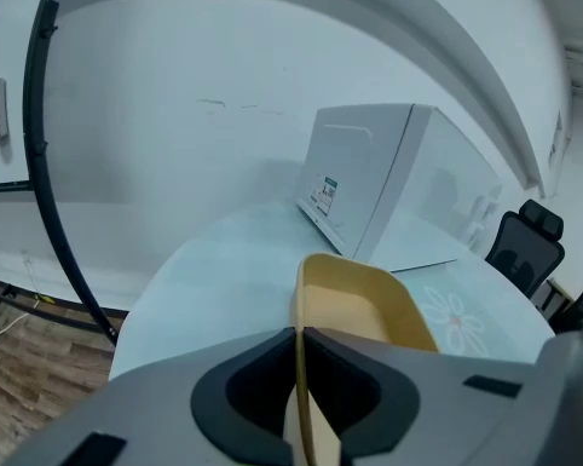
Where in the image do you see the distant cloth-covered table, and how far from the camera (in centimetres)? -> no distant cloth-covered table in this image
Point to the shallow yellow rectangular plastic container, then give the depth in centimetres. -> (363, 300), 17.4 cm
